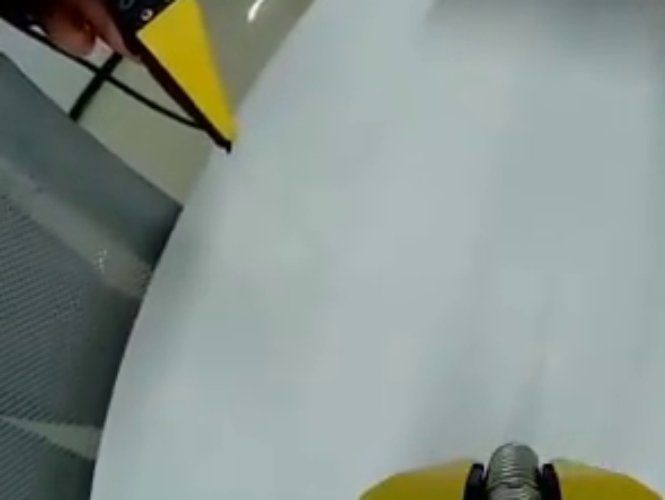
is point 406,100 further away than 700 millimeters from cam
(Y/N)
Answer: N
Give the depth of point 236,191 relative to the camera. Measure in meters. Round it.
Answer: 0.29
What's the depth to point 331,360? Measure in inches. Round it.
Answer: 9
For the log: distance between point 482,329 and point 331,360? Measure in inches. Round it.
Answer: 3
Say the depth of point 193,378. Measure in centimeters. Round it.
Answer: 25
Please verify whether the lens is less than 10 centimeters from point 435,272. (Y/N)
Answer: N
